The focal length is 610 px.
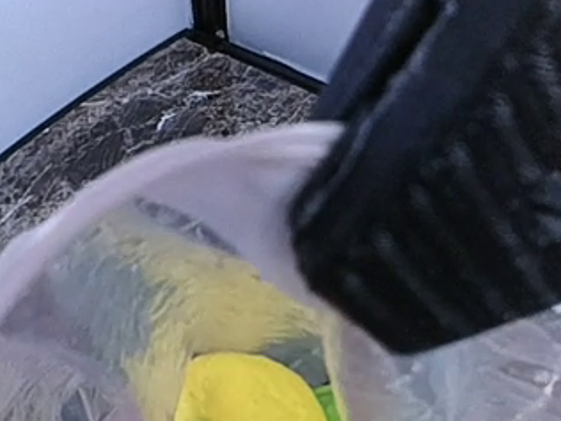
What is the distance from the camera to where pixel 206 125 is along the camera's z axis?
0.545m

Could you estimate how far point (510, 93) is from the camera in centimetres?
3.2

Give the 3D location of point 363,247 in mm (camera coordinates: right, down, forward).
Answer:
(5, 2, 38)

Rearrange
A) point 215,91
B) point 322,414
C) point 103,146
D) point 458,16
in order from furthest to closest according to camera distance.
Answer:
point 215,91 → point 103,146 → point 322,414 → point 458,16

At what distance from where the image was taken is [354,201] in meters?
0.037

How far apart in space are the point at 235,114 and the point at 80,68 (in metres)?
0.180

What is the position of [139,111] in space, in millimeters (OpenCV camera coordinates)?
(-134, -95, 565)

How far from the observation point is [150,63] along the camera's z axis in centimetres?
61.9

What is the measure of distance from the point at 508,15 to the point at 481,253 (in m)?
0.016

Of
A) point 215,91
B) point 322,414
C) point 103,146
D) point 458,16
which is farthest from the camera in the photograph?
point 215,91

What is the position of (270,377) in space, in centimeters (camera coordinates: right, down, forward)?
(-0.5, 6.9, 24.5)

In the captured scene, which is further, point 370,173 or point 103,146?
point 103,146

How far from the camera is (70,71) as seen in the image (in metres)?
0.588

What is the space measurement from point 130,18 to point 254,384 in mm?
492

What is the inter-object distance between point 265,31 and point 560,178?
2.203 feet

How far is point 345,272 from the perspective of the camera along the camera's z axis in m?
0.039

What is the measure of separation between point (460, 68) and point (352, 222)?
12 millimetres

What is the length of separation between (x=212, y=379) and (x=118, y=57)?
0.480 meters

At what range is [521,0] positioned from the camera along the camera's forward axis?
0.099ft

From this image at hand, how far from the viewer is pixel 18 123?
56.3 centimetres

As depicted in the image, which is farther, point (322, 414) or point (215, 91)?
point (215, 91)

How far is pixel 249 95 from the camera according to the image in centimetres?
57.5
